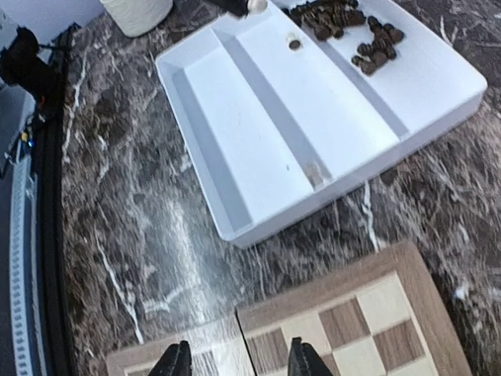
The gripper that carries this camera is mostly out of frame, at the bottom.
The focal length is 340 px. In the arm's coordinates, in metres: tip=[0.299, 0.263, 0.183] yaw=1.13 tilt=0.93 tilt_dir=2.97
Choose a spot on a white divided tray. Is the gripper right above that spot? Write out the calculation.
White divided tray: at (286, 129)
Where the gripper would land: (317, 342)
Offset right in the image ≈ -0.013 m
Offset up in the image ≈ 0.196 m
Image right, in the arm's axes = (cos(yaw), sin(yaw)) = (cos(1.13), sin(1.13)) = (0.427, 0.904)
Image up, in the arm's axes = (-sin(yaw), cos(yaw)) = (-0.904, 0.427)
Move = offset right × image right + offset up × image up = -0.013 × (0.427, 0.904) + 0.196 × (-0.904, 0.427) = (-0.183, 0.072) m
Target = tip + move = (0.299, 0.263) + (-0.183, 0.072) = (0.116, 0.335) m
Length of the move = √((-0.183)² + 0.072²) = 0.197 m
Lined up (within 0.02 m)? 0.197 ≥ 0.02, so no
